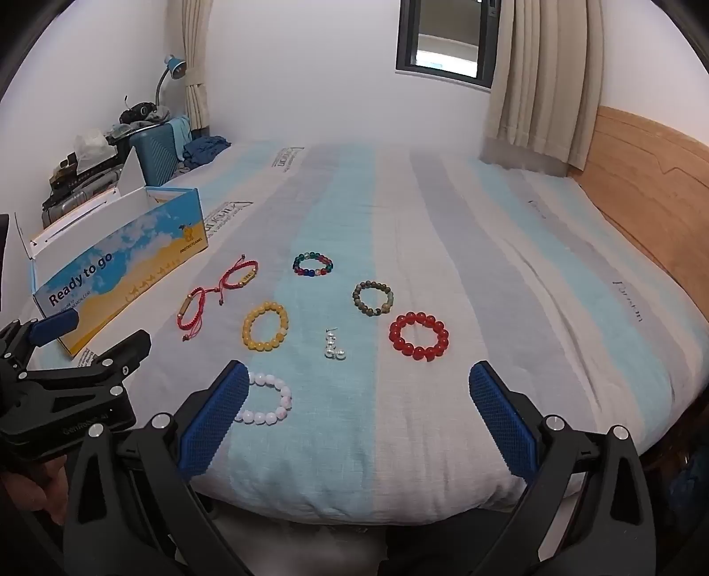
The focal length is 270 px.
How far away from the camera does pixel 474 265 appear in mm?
476

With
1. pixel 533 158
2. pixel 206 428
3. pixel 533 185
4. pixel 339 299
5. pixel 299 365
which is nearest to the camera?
pixel 206 428

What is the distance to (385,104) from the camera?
1071 mm

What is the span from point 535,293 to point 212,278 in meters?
0.549

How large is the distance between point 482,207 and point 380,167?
1.393 feet

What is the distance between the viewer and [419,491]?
193mm

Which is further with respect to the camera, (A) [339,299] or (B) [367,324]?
(A) [339,299]

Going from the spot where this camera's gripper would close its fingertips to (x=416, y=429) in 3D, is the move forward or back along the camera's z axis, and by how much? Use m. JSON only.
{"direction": "forward", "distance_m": 0.107}

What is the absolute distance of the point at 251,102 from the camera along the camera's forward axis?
104.3 centimetres

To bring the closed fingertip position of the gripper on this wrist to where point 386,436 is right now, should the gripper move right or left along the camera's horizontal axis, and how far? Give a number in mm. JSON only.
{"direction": "right", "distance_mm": 23}

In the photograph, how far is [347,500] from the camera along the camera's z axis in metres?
0.189

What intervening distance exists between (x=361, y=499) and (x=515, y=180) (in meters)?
1.301

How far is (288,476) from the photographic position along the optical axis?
19.4 cm

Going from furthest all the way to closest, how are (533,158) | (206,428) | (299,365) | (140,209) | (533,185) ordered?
(533,158)
(533,185)
(140,209)
(299,365)
(206,428)

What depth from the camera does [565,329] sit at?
34.9 centimetres

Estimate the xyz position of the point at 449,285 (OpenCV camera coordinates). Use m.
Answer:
(0.140, -0.005, 0.418)

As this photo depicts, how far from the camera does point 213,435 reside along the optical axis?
0.069 meters

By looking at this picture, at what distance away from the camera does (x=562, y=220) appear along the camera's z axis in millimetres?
809

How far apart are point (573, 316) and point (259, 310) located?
19.93 inches

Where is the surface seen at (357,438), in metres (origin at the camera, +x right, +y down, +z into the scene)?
(-0.003, 0.140, 0.227)

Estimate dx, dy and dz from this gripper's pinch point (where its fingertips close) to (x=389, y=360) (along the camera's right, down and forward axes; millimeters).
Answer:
(31, 46, 175)

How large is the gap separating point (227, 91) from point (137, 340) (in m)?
1.449

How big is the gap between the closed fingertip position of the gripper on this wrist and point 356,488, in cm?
15.6

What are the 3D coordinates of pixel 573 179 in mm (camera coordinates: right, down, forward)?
(1191, -612, 1096)

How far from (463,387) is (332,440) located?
0.152 metres

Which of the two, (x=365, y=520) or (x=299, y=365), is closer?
(x=365, y=520)

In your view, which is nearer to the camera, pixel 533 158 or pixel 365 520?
pixel 365 520
